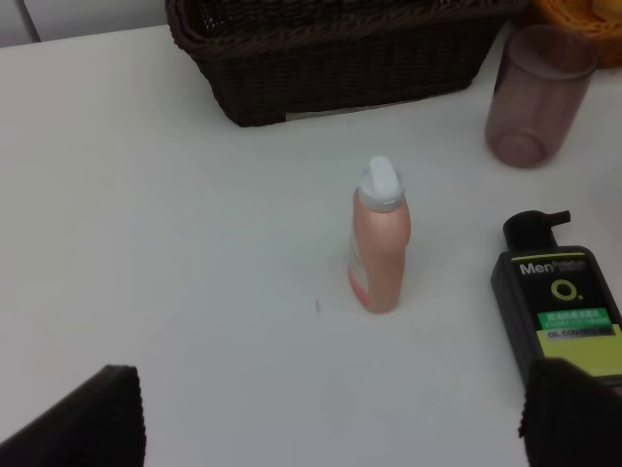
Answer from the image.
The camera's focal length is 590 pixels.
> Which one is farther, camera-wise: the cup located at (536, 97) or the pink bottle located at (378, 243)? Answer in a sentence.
Of the cup located at (536, 97) and the pink bottle located at (378, 243), the camera is farther from the cup.
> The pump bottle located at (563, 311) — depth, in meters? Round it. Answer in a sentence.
The pump bottle located at (563, 311) sits 0.37 m from the camera.
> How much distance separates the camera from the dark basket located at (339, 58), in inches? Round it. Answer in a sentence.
The range from the camera to the dark basket located at (339, 58) is 19 in.
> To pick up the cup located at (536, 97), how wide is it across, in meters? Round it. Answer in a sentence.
The real-world width of the cup located at (536, 97) is close to 0.06 m.
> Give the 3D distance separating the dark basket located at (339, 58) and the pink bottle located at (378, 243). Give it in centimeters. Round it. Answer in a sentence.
A string stretched from the dark basket located at (339, 58) to the pink bottle located at (378, 243) would measure 20 cm.
